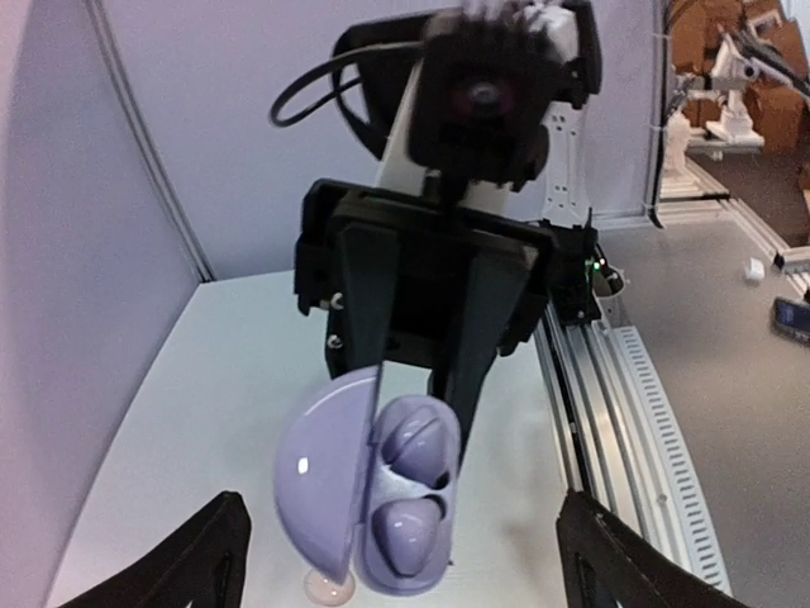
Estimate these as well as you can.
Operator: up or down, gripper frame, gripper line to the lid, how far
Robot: up: 1.0 inches
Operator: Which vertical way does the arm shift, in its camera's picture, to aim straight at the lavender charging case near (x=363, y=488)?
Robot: up
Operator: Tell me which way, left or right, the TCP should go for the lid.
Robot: left
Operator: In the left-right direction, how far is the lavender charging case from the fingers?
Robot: left: 0.3 inches
